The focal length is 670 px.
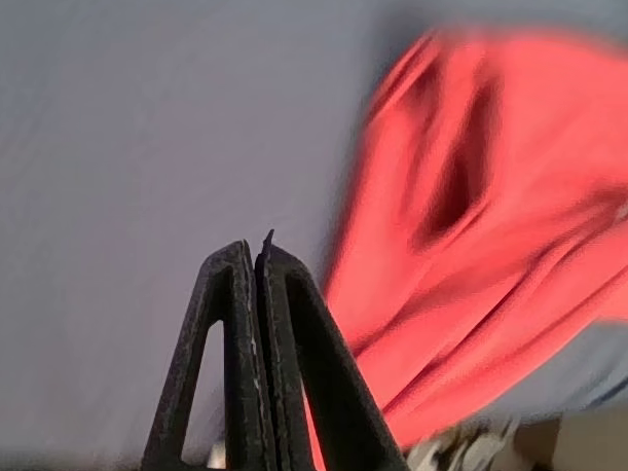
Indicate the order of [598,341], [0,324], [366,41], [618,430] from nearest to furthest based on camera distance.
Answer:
[0,324] → [366,41] → [598,341] → [618,430]

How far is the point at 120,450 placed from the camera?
239 millimetres

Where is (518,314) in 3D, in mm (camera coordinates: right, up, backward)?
(87, -35, -312)

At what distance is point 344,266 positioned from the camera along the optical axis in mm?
253

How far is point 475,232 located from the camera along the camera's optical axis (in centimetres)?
27.1

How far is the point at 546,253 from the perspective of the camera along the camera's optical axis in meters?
0.331

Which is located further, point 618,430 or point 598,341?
point 618,430

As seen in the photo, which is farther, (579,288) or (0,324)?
(579,288)

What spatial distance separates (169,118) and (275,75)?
0.045 meters

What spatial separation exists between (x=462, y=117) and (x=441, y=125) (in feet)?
0.039

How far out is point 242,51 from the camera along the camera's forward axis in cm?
23.5

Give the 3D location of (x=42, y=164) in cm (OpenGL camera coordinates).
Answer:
(-8.2, 2.2, -19.4)

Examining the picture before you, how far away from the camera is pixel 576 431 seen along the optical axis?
1370 millimetres

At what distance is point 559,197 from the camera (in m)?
0.338

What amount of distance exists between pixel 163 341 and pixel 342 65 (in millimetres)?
122

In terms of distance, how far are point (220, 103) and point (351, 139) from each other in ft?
0.196

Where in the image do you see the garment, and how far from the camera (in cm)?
(562, 208), 34.4 cm

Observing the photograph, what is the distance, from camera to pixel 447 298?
0.291 metres
